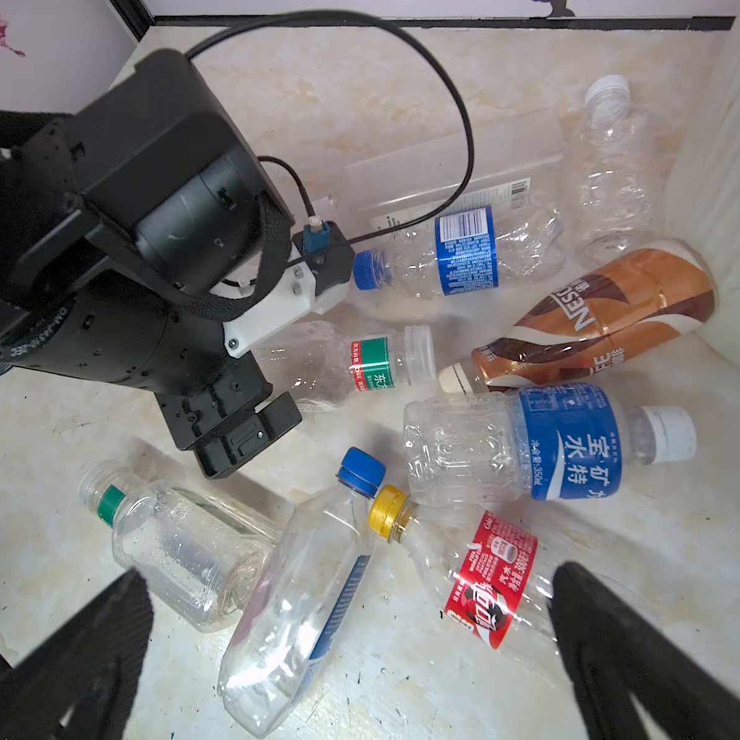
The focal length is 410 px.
> With y measured upward from the image's bottom edge, which of the yellow-capped bottle near column 479, row 577 or the brown-labelled bottle near column 595, row 321 comes first when sorting by y ascending?
the yellow-capped bottle
> If the arm must approach the brown-labelled bottle near column 595, row 321 from the side without crossing over the green-capped square bottle near column 185, row 550 in the image, should it come from the left or right?
right
> After swapping the brown-labelled bottle near column 595, row 321 with the yellow-capped bottle near column 479, row 577, is the yellow-capped bottle near column 479, row 577 on the right or left side of the brown-labelled bottle near column 595, row 321, as seen by the camera?
right
> If I poke the right side of the yellow-capped bottle near column 479, row 577, as seen in the image, does it move closer to the green-capped square bottle near column 185, row 550?
yes
